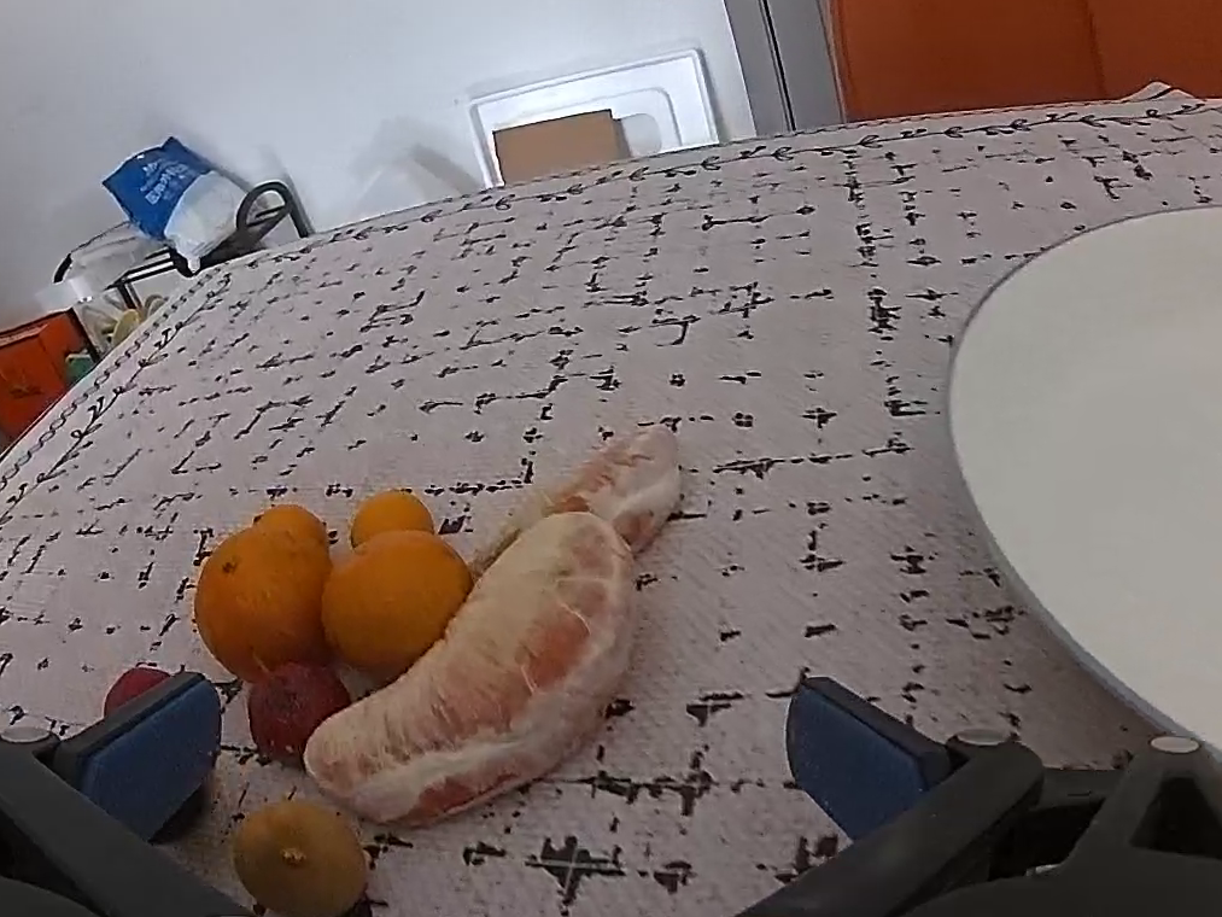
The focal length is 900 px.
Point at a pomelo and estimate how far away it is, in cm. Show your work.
Pixel: (491, 678)
Opposite edges: (365, 817), (634, 562)
Size in the image = sqrt((634 - 365)^2 + (817 - 562)^2) = 371 px
Physical size: about 8.0 cm
Depth = focal length * physical size / size in the image = 900 * 8.0 / 371 = 19.4 cm
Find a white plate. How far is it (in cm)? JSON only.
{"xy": [1111, 439], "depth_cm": 18.3}
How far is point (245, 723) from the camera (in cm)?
22.8
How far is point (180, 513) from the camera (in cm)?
31.4
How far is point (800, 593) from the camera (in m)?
0.199
